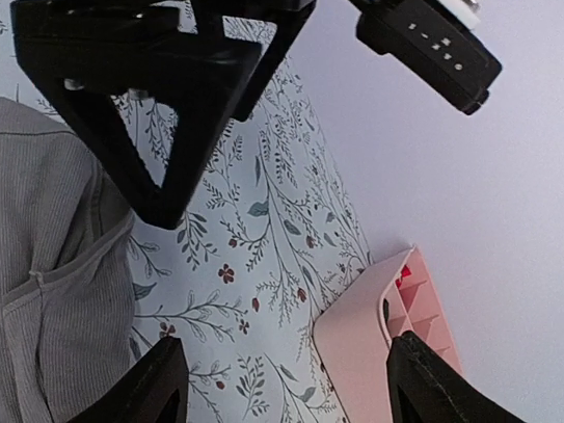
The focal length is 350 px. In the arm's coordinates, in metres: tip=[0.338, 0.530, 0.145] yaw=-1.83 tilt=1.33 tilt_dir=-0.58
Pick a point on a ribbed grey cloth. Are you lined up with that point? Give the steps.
Ribbed grey cloth: pixel (54, 220)
Spot straight below the gripper: (114, 370)
Offset right in the picture ≈ -0.051 m
Offset up in the picture ≈ 0.069 m
Picture right, in the arm's axes = (cos(yaw), sin(yaw)) = (cos(-1.83), sin(-1.83)) = (-0.256, -0.967)
Picture up, in the arm's axes = (-sin(yaw), cos(yaw)) = (0.967, -0.256)
Move = offset right × picture right + offset up × picture up = -0.051 × (-0.256, -0.967) + 0.069 × (0.967, -0.256) = (0.080, 0.032) m
New position = tip + move = (0.338, 0.530) + (0.080, 0.032) = (0.418, 0.562) m
Distance to move = √(0.080² + 0.032²) = 0.086 m
Lined up (within 0.02 m)? 0.086 ≥ 0.02, so no
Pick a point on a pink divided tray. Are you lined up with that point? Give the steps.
Pink divided tray: pixel (354, 337)
Spot straight below the gripper: (114, 370)
Offset right in the picture ≈ 0.209 m
Offset up in the picture ≈ 0.061 m
Picture right, in the arm's axes = (cos(yaw), sin(yaw)) = (cos(-1.83), sin(-1.83)) = (-0.256, -0.967)
Picture up, in the arm's axes = (-sin(yaw), cos(yaw)) = (0.967, -0.256)
Move = offset right × picture right + offset up × picture up = 0.209 × (-0.256, -0.967) + 0.061 × (0.967, -0.256) = (0.005, -0.218) m
New position = tip + move = (0.338, 0.530) + (0.005, -0.218) = (0.343, 0.312) m
Distance to move = √(0.005² + (-0.218)²) = 0.218 m
Lined up (within 0.02 m)? 0.218 ≥ 0.02, so no
